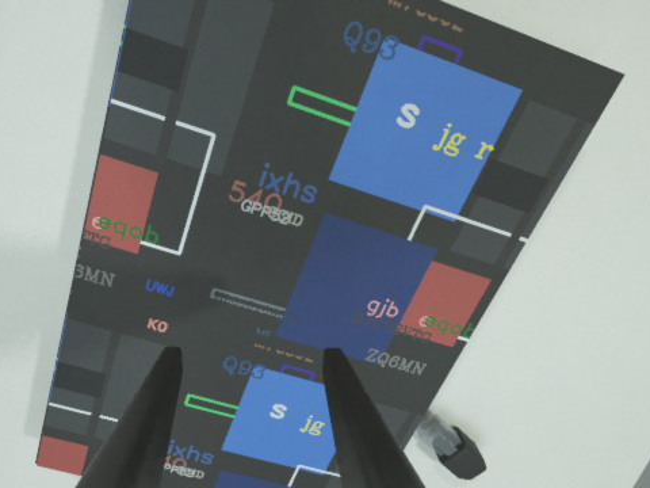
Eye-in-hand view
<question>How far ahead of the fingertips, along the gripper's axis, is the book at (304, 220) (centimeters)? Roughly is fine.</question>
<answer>approximately 5 centimeters</answer>
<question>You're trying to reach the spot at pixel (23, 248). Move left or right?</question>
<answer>left</answer>
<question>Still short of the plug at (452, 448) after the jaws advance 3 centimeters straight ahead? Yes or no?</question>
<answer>yes</answer>
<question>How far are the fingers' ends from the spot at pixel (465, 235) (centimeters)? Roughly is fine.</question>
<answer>approximately 9 centimeters</answer>
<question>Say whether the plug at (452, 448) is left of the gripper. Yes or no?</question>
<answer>no</answer>
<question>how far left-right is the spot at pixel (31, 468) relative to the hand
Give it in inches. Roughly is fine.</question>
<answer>left: 4 inches</answer>
